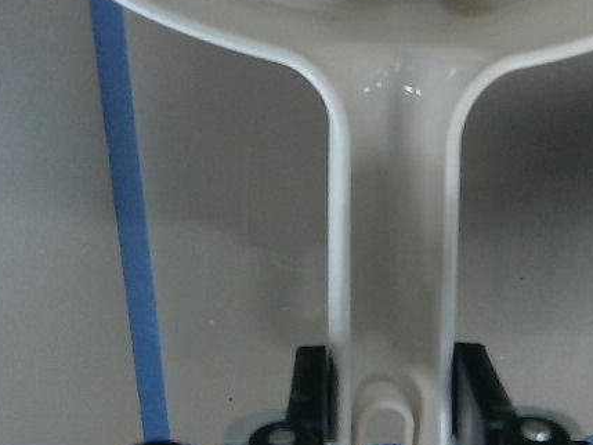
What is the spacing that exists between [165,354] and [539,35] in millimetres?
165

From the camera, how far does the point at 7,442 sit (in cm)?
25.0

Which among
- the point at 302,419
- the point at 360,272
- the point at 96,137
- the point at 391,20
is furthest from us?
the point at 96,137

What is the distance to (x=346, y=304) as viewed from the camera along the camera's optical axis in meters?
0.161

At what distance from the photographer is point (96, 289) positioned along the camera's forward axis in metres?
0.232

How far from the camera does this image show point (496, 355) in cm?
23.7

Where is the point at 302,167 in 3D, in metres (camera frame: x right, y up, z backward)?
(0.002, 0.018, -0.217)

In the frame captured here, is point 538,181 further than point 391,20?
Yes

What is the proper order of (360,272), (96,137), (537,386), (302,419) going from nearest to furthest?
1. (302,419)
2. (360,272)
3. (96,137)
4. (537,386)

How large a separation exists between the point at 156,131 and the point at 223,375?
0.301 feet

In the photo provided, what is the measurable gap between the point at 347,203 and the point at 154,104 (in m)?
0.083

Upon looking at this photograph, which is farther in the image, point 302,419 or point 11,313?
point 11,313

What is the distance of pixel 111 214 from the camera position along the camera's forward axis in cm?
22.3

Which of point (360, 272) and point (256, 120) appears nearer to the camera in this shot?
point (360, 272)

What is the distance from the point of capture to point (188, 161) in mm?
218

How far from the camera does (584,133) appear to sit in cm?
21.2

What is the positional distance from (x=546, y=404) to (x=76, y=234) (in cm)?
18.4

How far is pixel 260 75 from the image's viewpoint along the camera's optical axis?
0.209 m

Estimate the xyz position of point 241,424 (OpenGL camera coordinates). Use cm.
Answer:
(-2.1, -7.6, -24.6)

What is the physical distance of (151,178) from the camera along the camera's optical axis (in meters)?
0.220

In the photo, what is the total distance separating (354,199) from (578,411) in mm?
147

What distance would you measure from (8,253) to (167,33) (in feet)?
0.305

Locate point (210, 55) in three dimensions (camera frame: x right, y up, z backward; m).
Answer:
(-0.027, 0.053, -0.207)
